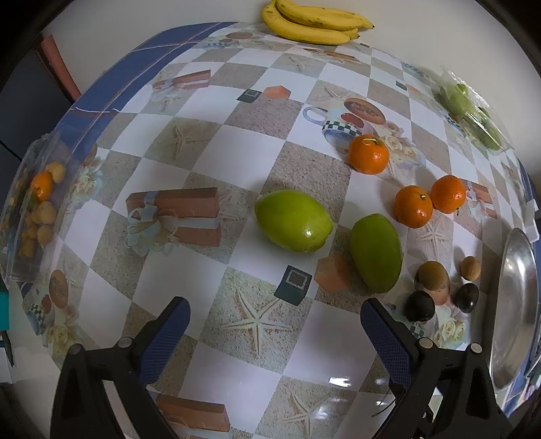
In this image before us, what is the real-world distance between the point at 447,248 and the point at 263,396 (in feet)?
0.70

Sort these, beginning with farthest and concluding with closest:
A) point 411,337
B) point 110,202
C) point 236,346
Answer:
1. point 110,202
2. point 236,346
3. point 411,337

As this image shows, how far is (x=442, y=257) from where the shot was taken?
15.3 centimetres

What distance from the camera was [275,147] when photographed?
174mm

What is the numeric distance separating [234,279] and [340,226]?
90 mm

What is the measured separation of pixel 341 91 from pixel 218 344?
293 millimetres

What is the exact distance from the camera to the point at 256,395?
0.12 m

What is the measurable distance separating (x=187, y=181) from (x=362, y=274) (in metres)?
0.16

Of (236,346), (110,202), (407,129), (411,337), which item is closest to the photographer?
(411,337)

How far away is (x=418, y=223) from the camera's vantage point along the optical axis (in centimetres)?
14.0

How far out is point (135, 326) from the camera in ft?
0.43

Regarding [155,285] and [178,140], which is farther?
[178,140]

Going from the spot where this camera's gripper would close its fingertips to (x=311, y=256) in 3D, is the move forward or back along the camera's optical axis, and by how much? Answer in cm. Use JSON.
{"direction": "forward", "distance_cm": 2.0}

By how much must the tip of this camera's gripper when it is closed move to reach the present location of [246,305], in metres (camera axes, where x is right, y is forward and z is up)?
(-0.019, 0.010, -0.013)

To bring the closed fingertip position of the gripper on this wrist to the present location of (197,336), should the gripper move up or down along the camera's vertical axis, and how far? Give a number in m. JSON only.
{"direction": "down", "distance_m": 0.038}

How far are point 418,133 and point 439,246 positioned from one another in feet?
0.47

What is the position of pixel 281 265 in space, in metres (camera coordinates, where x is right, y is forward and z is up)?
(0.005, 0.148, -0.020)

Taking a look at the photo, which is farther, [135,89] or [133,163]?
[135,89]

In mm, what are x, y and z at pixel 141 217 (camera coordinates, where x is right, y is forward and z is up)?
(-115, 154, 17)

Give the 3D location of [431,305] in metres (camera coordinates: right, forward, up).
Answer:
(0.125, 0.123, -0.053)

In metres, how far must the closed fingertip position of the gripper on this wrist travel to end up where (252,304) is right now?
0.02

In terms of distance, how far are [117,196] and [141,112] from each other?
4.88 inches

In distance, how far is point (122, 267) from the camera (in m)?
0.14

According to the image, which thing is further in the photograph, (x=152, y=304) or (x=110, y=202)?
(x=110, y=202)

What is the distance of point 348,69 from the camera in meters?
0.22

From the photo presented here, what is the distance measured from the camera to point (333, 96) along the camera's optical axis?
19.5 centimetres

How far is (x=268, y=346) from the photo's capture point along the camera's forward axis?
133mm
